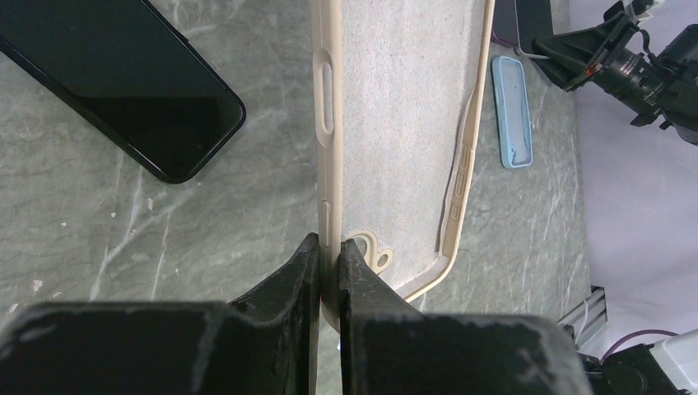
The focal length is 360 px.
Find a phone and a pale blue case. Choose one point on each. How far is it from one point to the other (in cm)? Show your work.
Phone: at (103, 51), depth ≈ 19.6 cm
Pale blue case: at (507, 67), depth ≈ 49.8 cm
Difference in the image plane ≈ 37.5 cm
Depth difference = 49.8 - 19.6 = 30.2 cm
Straight-line distance = √(difference in the image plane² + depth difference²) = √(37.5² + 30.2²) = 48.1 cm
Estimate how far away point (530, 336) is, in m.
0.034
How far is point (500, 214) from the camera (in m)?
0.476
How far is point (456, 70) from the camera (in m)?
0.137
